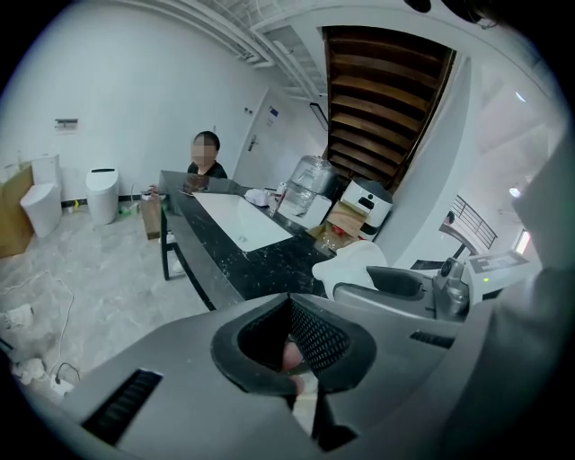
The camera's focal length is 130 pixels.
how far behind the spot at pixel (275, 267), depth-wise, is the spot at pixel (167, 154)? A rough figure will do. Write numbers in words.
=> one hundred four centimetres
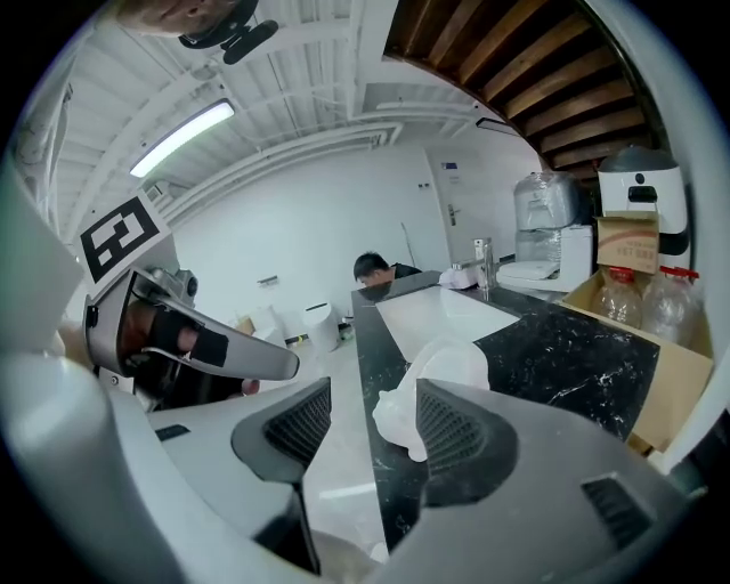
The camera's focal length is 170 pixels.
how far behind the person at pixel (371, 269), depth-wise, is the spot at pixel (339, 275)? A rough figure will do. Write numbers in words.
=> one hundred thirty centimetres
